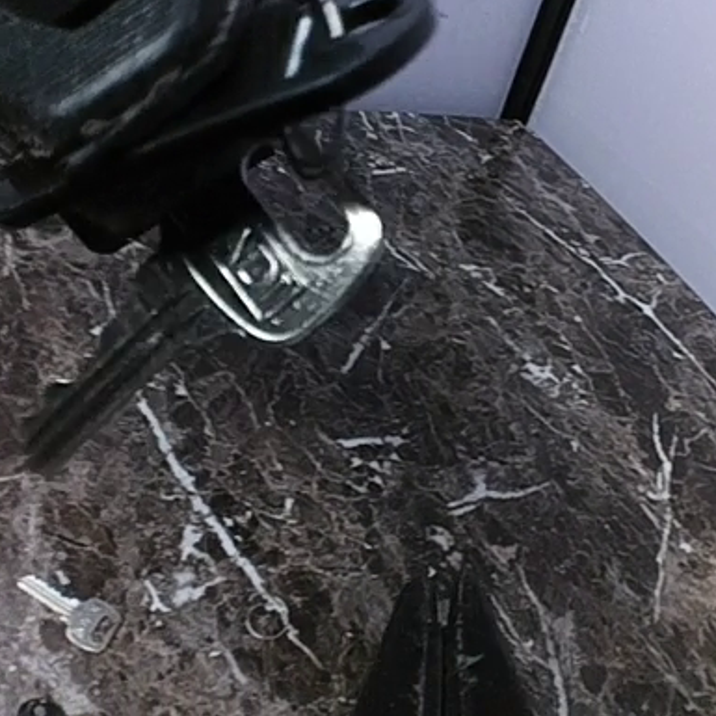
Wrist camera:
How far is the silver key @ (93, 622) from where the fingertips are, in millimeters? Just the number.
226
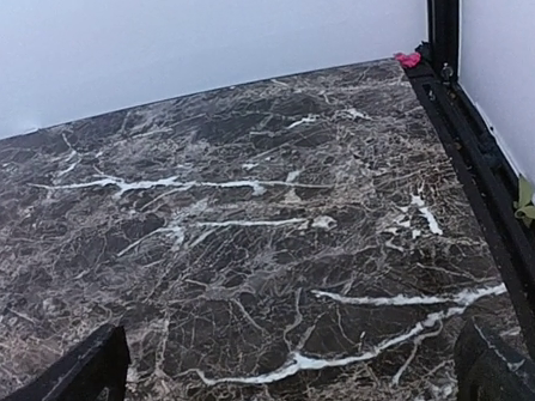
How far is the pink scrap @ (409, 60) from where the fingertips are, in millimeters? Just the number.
408
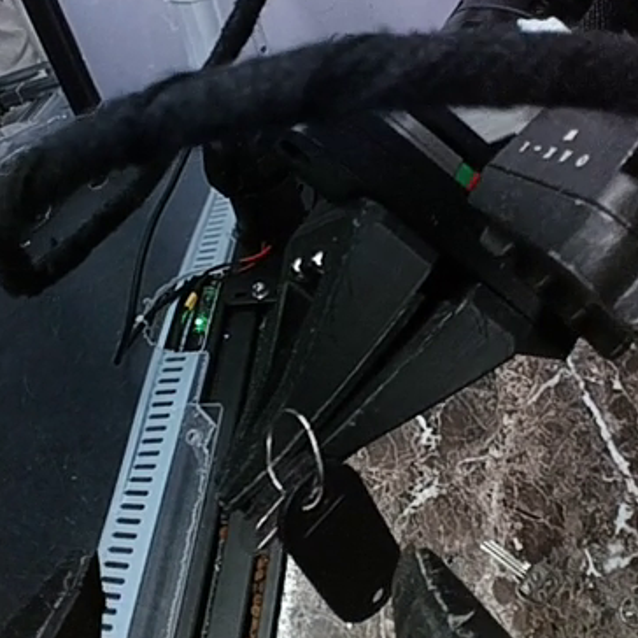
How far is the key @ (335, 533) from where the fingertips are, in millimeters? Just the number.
29
